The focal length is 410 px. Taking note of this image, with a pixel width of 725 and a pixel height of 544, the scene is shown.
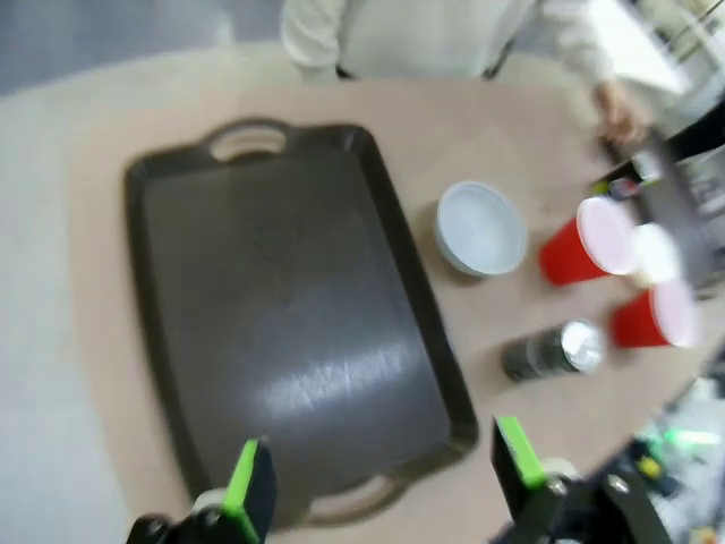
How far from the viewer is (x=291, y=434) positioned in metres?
0.377

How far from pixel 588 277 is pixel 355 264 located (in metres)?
0.322

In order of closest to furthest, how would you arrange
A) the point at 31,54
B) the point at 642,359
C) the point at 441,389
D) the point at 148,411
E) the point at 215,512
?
the point at 215,512
the point at 148,411
the point at 441,389
the point at 642,359
the point at 31,54

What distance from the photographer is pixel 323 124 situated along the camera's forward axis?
0.479 metres

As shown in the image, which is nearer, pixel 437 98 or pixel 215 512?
pixel 215 512

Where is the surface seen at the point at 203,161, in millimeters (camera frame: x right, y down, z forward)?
(-157, -125, 398)

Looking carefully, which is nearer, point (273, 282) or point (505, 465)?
point (505, 465)

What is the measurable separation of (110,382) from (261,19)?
167.3cm

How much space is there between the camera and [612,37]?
107.3 cm

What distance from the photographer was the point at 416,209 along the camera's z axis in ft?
1.665

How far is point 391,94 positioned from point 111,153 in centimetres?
37.5

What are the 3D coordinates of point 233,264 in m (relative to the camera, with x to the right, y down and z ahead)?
(-0.117, -0.016, 0.391)

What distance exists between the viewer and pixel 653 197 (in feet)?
2.309

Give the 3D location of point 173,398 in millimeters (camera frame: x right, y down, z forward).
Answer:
(-165, 108, 343)

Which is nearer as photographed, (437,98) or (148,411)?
(148,411)

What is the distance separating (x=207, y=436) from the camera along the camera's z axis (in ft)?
1.126

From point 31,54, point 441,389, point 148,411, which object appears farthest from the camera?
point 31,54

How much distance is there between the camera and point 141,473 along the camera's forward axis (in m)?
0.315

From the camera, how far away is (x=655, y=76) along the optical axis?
113.8 cm

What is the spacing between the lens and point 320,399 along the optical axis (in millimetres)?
398

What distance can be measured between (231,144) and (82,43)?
1.377 metres

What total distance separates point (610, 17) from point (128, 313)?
5.936 ft

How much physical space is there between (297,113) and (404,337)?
11.53 inches
